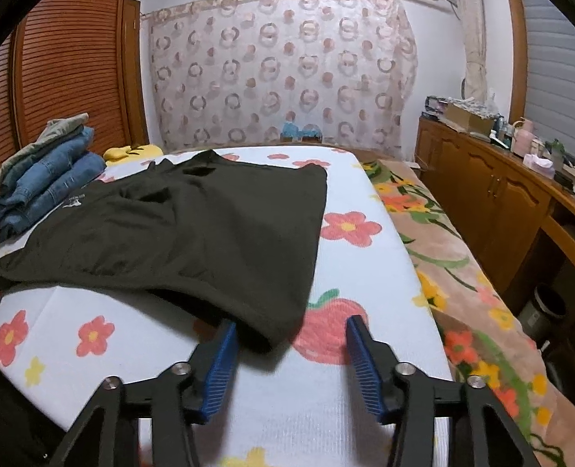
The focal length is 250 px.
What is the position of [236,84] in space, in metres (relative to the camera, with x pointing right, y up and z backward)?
(-0.391, 1.157, -1.783)

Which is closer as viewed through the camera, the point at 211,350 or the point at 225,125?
the point at 211,350

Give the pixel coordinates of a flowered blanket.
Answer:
(458, 264)

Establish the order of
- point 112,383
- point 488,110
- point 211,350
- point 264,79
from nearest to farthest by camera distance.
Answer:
point 112,383
point 211,350
point 488,110
point 264,79

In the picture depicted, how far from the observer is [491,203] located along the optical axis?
3.499 ft

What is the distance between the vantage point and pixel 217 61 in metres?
1.684

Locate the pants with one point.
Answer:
(193,232)

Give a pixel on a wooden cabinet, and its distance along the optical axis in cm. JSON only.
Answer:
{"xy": [498, 191], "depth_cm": 100.5}

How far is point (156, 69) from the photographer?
1675 mm

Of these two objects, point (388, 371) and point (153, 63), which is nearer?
point (388, 371)

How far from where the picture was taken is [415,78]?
1.689 meters

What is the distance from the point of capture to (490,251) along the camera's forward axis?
1068mm

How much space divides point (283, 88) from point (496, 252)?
1.765 metres

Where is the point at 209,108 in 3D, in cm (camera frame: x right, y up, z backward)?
(-60.9, 99.6, -187.2)

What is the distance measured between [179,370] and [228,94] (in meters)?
2.124

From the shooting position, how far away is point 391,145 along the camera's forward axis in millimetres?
1960

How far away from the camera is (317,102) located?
184.6cm

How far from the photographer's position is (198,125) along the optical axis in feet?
6.346

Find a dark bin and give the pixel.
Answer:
(543, 309)

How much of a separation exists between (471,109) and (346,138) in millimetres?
1008

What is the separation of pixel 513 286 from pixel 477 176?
644 millimetres
